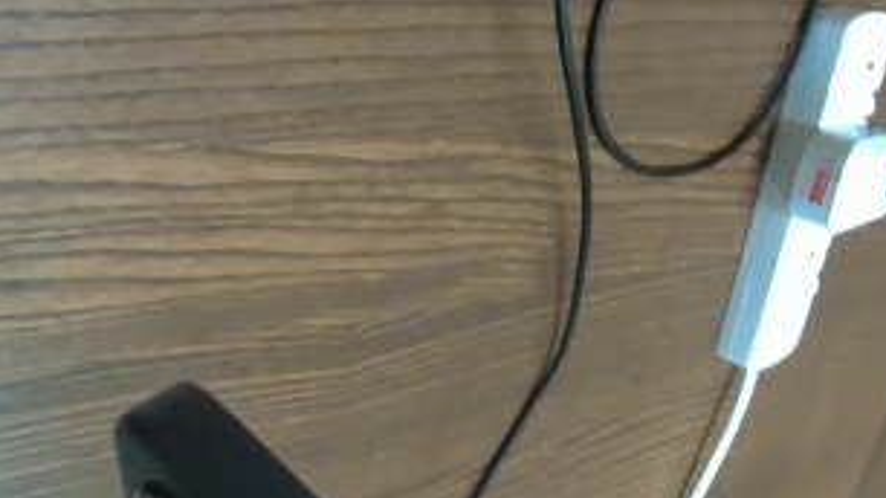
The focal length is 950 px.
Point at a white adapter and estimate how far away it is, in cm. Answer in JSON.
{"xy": [835, 163], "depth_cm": 47.8}
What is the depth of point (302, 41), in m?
0.305
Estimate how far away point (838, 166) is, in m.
0.477
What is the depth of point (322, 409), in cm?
38.7
